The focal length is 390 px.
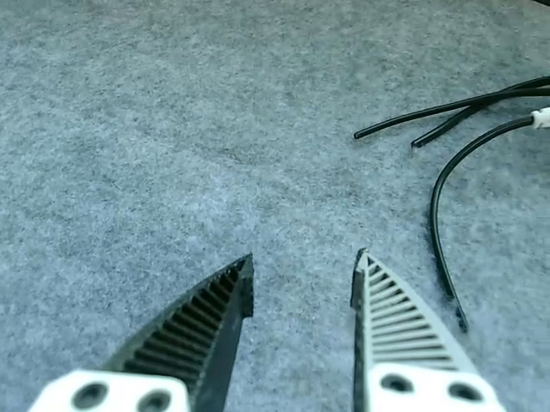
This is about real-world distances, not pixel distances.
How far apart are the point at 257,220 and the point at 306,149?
0.052 meters

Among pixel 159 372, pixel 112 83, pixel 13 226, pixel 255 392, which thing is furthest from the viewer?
pixel 112 83

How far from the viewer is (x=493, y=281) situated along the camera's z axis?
176 mm

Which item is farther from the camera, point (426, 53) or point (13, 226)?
point (426, 53)

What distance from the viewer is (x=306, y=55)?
257 mm

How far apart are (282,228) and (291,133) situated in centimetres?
6.2

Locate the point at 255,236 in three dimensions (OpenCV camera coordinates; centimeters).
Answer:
(-1.0, 1.4, 19.1)

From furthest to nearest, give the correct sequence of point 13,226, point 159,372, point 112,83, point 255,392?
point 112,83
point 13,226
point 255,392
point 159,372

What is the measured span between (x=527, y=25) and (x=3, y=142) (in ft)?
1.142

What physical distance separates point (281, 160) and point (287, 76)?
66mm

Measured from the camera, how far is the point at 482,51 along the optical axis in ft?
0.834

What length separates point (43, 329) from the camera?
17.0 cm

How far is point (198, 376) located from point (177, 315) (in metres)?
0.020

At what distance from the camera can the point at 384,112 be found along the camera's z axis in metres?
0.230

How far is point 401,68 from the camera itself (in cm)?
24.8

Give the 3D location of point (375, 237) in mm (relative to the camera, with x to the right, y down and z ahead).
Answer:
(49, 14, 189)

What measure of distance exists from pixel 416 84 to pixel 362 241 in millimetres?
116

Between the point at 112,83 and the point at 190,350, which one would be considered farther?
the point at 112,83

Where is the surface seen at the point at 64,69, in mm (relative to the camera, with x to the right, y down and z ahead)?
(-140, -91, 256)

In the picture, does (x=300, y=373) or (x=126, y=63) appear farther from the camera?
(x=126, y=63)

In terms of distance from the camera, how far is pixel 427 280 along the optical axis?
0.580 ft

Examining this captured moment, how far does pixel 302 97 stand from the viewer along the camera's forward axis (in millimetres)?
238

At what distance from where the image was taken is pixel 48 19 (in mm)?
285
